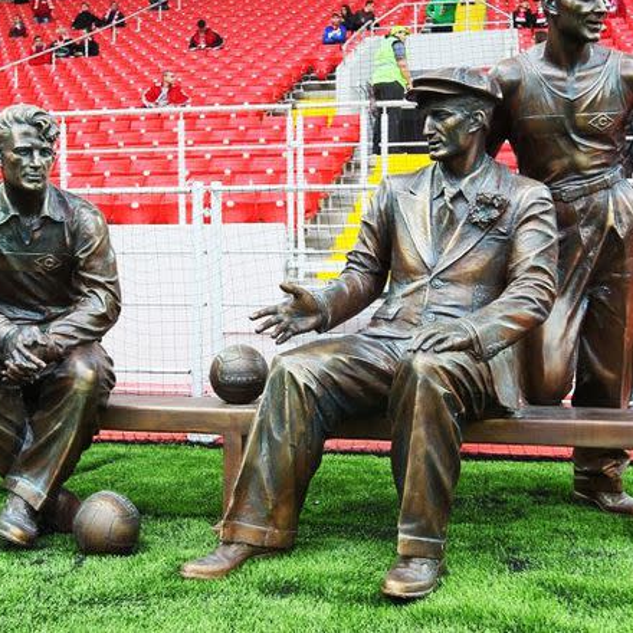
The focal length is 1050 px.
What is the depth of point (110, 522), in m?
3.891
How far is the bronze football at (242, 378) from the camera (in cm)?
426.2
